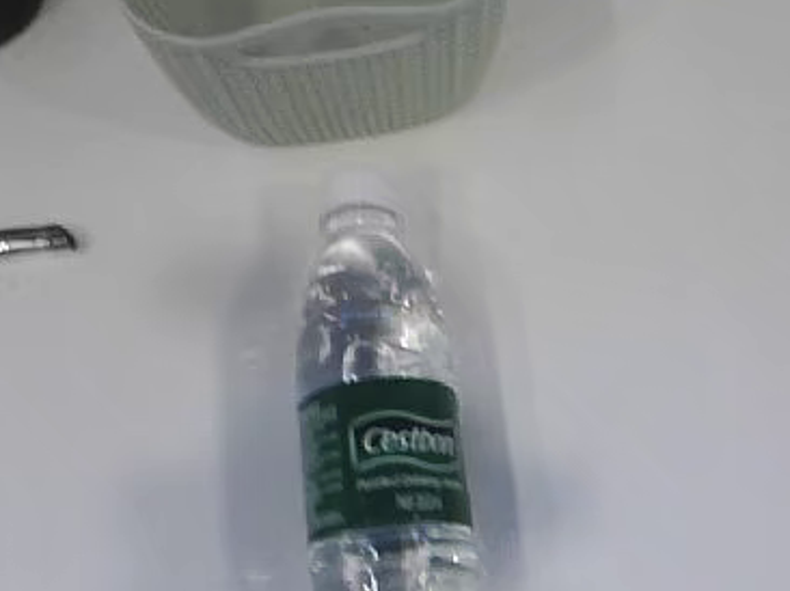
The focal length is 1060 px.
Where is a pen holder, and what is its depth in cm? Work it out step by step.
Position in the image: (296, 50)
Edge pixels: (150, 49), (493, 49)
Span in pixels = 493 − 150 = 343 px
Physical span ≈ 13.1 cm
Depth = focal length × physical span ÷ span in pixels = 1060 × 13.1 ÷ 343 = 40.5 cm
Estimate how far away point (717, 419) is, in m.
0.44
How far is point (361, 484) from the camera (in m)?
0.37
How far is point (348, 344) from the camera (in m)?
0.39
